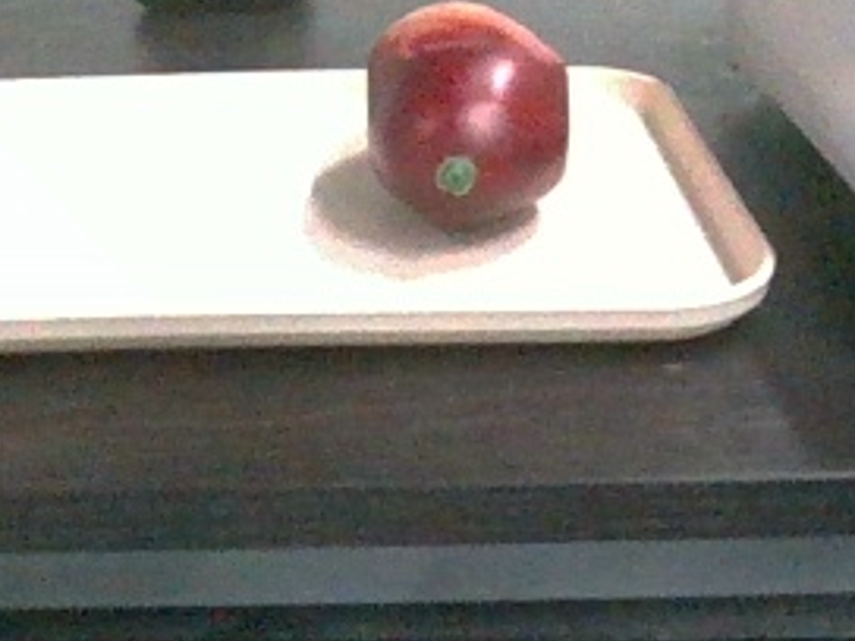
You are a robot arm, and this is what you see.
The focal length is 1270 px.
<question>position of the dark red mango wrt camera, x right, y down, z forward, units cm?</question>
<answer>(0.5, -9.1, 35.0)</answer>
